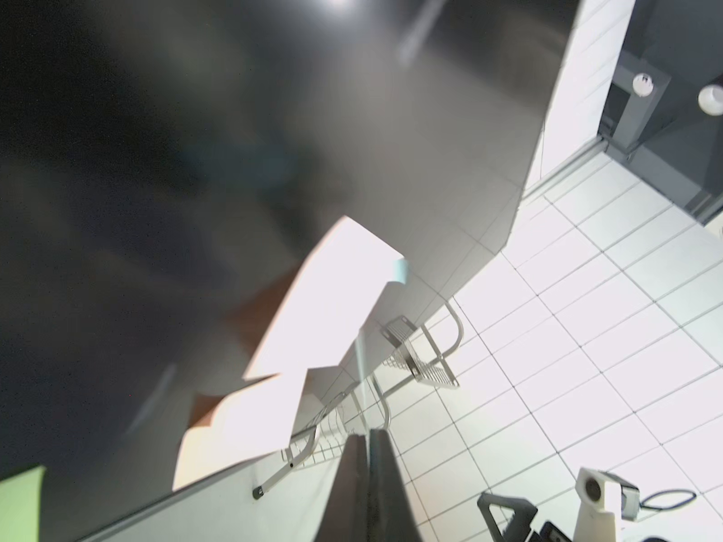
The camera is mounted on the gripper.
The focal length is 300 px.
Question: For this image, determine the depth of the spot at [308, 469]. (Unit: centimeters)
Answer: about 62.7 centimeters

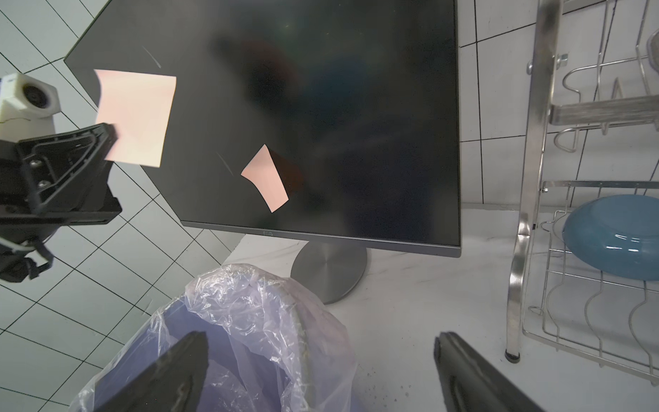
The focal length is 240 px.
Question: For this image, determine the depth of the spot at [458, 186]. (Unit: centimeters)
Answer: about 23.8 centimeters

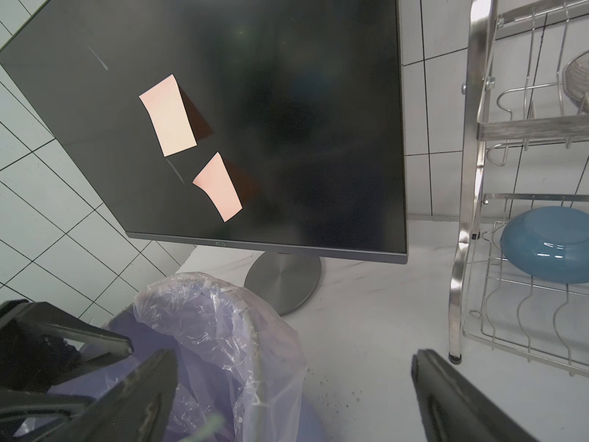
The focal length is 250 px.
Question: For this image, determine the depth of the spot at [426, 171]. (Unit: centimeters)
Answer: about 51.0 centimeters

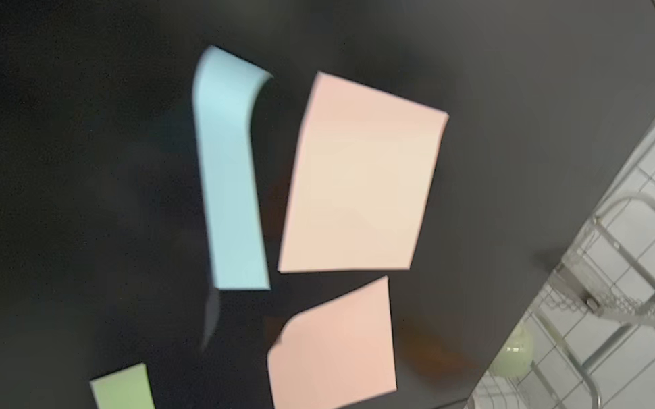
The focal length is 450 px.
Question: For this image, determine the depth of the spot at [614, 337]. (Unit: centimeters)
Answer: about 63.9 centimeters

